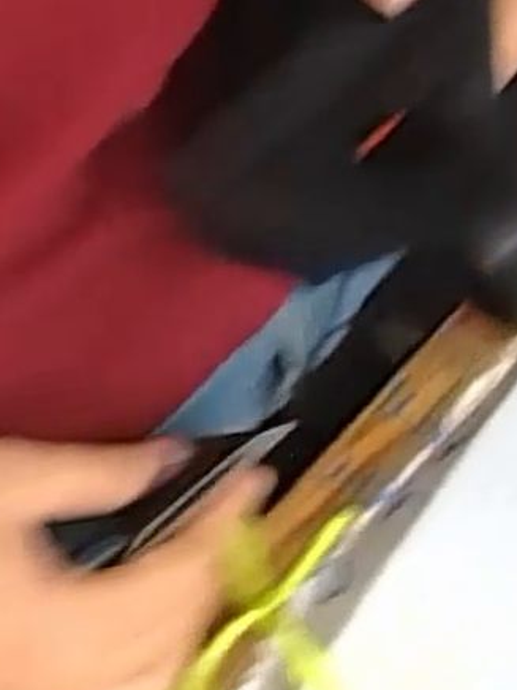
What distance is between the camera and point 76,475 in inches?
11.90

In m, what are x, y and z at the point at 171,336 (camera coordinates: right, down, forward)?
(-0.025, -0.002, 0.355)

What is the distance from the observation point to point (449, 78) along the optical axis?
10.72 inches

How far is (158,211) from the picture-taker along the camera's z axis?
0.324 m

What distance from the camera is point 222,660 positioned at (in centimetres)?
34.8

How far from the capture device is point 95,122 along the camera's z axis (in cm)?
30.0

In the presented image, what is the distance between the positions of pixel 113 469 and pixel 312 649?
8.3cm

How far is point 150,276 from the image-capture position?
336mm

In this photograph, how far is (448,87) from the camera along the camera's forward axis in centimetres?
27.1

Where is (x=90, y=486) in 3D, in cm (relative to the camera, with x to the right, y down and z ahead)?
(-4.2, 3.6, 30.3)

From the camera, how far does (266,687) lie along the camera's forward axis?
351 mm

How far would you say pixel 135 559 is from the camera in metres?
0.296

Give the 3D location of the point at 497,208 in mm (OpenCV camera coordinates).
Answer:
(49, -27, 252)
